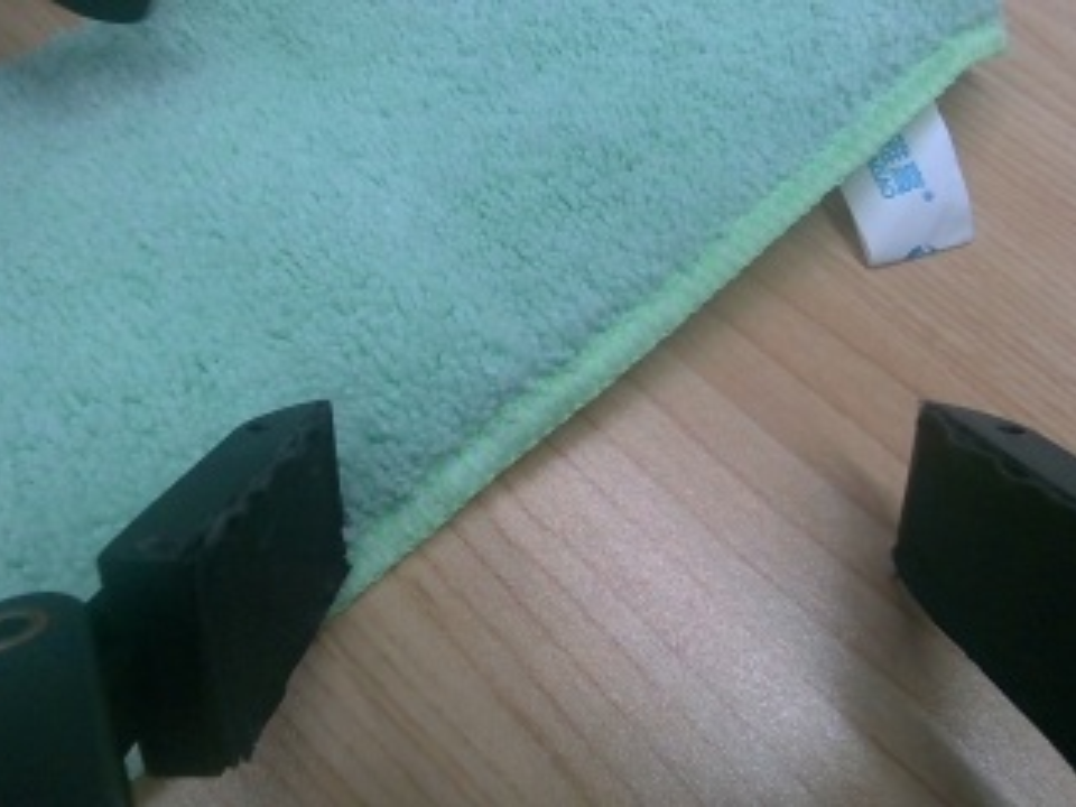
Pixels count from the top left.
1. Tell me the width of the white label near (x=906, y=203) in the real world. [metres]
0.020 m
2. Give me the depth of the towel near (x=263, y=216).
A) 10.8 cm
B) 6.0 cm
A
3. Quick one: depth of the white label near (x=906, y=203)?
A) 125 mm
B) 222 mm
A
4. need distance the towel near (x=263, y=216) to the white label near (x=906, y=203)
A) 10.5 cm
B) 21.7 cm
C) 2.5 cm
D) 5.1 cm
A
